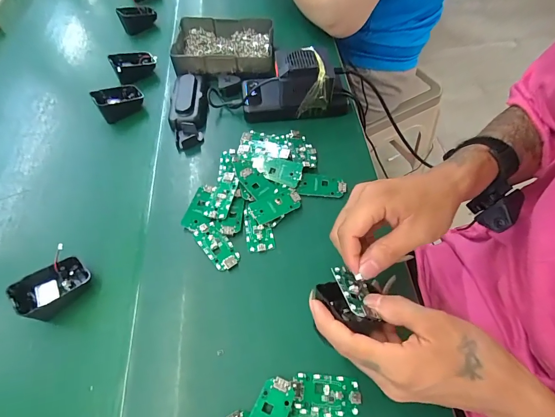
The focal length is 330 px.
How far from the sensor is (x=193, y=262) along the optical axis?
37.4 centimetres

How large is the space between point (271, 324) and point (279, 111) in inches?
11.64

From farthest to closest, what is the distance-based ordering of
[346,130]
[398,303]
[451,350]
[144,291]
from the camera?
[346,130] → [144,291] → [398,303] → [451,350]

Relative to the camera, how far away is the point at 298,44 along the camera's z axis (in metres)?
0.688

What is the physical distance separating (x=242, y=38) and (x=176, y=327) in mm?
482

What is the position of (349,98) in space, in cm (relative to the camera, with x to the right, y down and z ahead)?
(10.9, -16.6, 49.7)

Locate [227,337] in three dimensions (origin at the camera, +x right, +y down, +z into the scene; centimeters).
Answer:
(-5.1, 13.0, 33.2)

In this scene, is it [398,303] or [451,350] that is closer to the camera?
[451,350]

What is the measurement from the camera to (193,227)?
1.285ft

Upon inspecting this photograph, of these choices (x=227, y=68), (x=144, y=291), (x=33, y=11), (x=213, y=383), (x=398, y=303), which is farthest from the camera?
(x=33, y=11)

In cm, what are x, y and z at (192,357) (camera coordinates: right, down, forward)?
(-8.3, 14.4, 31.9)

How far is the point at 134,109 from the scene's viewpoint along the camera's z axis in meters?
0.529

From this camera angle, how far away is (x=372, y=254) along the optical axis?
0.274 m

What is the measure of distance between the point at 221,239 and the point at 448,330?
9.70 inches

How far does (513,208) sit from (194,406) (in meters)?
0.364

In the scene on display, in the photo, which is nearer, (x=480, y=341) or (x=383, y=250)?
(x=480, y=341)

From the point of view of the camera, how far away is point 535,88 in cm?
36.3

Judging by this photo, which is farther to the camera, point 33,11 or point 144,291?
point 33,11

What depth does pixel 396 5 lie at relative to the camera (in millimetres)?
619

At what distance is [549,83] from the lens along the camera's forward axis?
0.338 metres

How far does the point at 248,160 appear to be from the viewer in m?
0.443

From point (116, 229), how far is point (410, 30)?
2.144ft

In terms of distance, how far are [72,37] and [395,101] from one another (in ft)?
2.314
